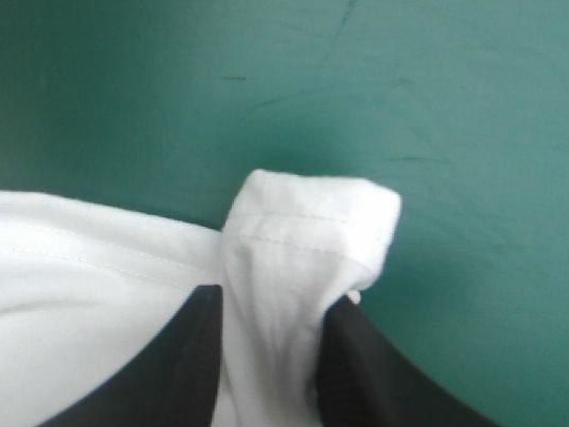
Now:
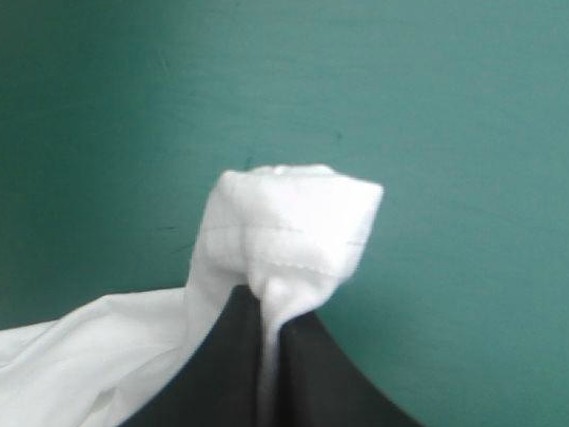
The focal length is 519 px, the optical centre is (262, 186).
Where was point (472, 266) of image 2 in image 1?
out of view
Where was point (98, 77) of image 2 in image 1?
out of view
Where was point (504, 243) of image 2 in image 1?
out of view
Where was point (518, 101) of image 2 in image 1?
out of view
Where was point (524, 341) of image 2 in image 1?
out of view
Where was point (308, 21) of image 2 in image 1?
out of view
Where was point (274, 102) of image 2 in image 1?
out of view
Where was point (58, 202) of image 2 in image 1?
[90, 30]
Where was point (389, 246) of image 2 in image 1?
[539, 130]
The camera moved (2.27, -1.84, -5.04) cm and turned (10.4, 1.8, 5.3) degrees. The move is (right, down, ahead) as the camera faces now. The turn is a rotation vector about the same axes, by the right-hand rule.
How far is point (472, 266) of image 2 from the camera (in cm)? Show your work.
Match in image 1: out of view, so can't triangulate
Estimated depth ≈ 19.6 cm
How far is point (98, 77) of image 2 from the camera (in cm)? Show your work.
Match in image 1: out of view, so can't triangulate
Estimated depth ≈ 21.1 cm
